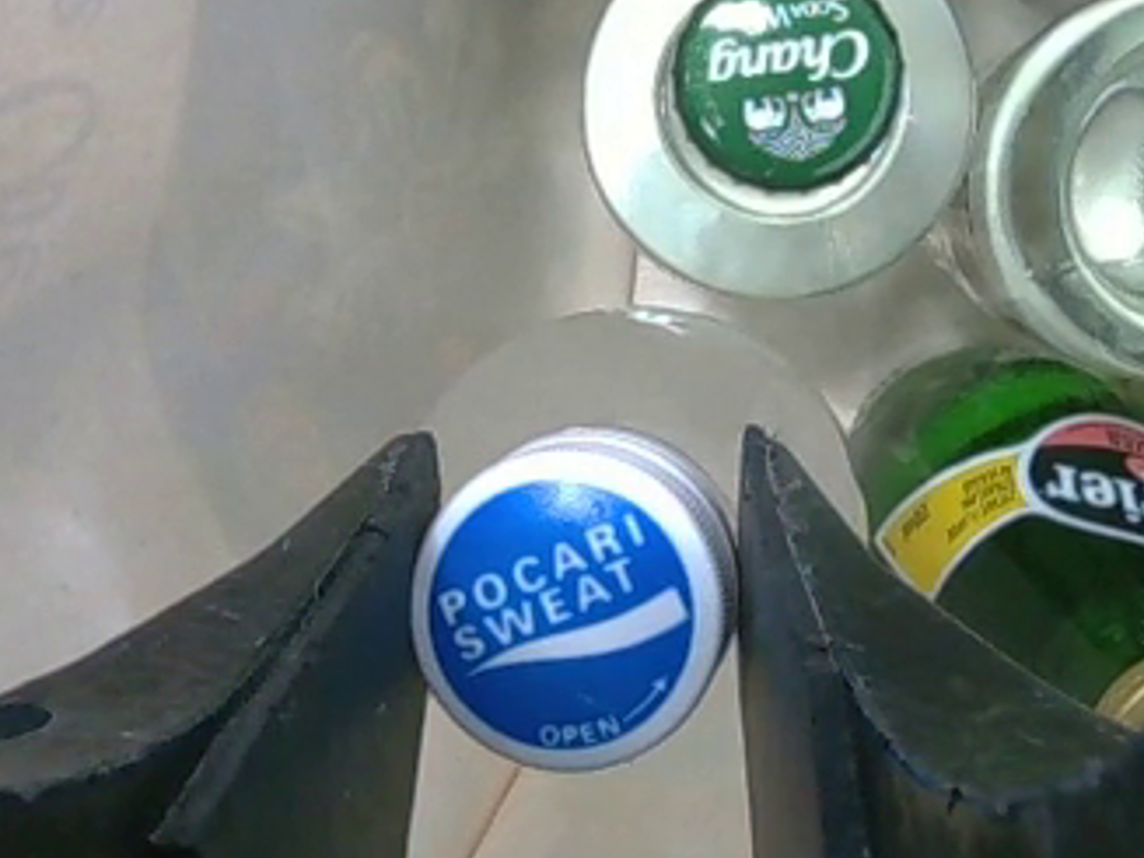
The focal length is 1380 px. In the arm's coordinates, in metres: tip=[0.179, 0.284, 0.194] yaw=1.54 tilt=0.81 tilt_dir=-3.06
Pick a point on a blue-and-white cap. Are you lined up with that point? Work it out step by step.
Blue-and-white cap: at (578, 572)
Going straight down, the gripper lands at: (581, 474)
Error right in the image ≈ 0.005 m
Error up in the image ≈ -0.002 m
Image right, in the arm's axes = (cos(yaw), sin(yaw)) = (cos(1.54), sin(1.54)) = (0.031, 1.000)
Image up, in the arm's axes = (-sin(yaw), cos(yaw)) = (-1.000, 0.031)
Move = error right × image right + error up × image up = 0.005 × (0.031, 1.000) + (-0.002) × (-1.000, 0.031) = (0.002, 0.005) m
Target = tip + move = (0.179, 0.284) + (0.002, 0.005) = (0.181, 0.289) m
Distance to move = √(0.002² + 0.005²) = 0.005 m
Lined up (within 0.02 m)? 0.005 < 0.02, so yes
